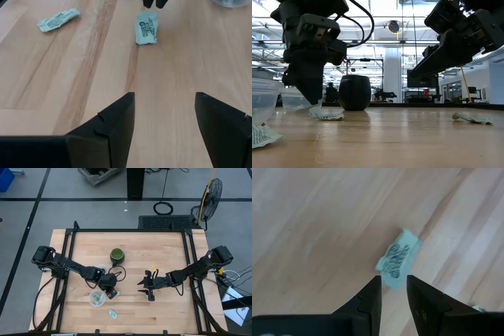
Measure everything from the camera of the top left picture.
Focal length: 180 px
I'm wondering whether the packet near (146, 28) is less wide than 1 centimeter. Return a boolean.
False

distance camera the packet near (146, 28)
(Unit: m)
0.254 meters.

